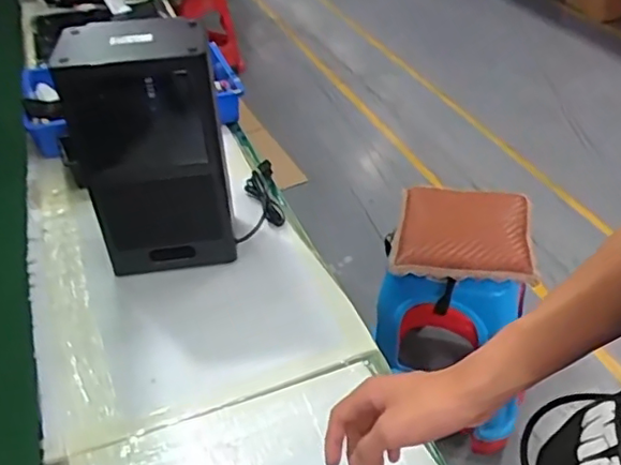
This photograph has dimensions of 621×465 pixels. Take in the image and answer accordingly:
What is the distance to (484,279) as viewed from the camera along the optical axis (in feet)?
4.23

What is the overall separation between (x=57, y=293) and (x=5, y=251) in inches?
12.47

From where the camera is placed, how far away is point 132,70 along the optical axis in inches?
31.68

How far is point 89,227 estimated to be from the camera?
109.8 cm

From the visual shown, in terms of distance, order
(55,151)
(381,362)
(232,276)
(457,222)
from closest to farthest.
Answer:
(381,362) → (232,276) → (55,151) → (457,222)

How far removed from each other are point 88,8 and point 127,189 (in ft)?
4.33

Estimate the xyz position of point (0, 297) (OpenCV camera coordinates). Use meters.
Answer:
(-0.584, 0.122, 1.223)

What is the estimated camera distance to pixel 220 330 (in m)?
0.92

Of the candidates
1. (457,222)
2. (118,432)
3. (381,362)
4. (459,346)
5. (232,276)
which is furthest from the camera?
(459,346)

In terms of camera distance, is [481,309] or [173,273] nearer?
[173,273]

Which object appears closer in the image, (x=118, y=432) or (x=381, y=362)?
(x=118, y=432)

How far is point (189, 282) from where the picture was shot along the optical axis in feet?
3.29

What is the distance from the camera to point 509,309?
1.33 m

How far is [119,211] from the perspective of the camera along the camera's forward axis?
93.2 cm

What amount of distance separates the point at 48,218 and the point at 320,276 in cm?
49.4

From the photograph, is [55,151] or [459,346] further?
[459,346]

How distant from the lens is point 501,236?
1.34m

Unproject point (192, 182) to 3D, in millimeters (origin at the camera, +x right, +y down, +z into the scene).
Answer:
(-169, -72, 916)

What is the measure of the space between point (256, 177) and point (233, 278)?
249 millimetres

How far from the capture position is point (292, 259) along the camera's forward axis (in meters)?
1.04

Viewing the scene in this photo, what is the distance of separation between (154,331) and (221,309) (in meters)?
0.10

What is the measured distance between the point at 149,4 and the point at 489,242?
132.5cm

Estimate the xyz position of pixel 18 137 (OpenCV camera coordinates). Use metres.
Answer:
(-0.740, -0.241, 1.638)
